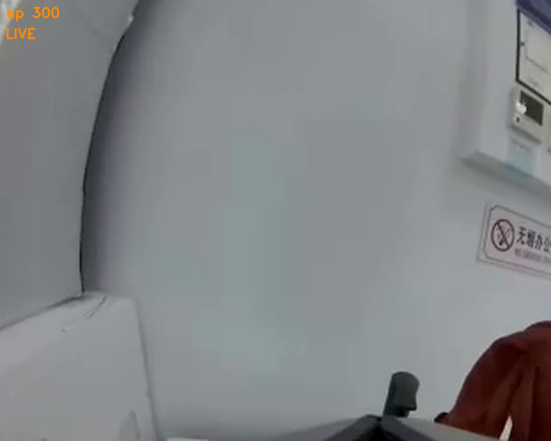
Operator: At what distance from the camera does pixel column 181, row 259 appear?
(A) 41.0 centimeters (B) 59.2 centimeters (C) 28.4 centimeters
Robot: A
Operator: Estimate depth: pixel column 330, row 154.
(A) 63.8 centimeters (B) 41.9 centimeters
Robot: B
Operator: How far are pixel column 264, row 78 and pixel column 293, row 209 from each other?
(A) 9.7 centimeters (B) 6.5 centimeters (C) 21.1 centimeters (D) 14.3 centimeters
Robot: C
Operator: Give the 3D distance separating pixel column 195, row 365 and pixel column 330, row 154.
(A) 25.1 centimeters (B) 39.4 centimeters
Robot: B
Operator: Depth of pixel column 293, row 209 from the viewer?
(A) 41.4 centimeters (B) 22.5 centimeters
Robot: A
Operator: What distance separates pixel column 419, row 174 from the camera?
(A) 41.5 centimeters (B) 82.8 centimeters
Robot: A
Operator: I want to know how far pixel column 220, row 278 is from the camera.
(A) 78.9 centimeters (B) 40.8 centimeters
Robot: B
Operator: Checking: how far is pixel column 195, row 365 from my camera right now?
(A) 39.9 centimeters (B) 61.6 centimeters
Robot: A
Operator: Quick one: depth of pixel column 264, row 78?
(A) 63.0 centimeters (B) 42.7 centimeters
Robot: B
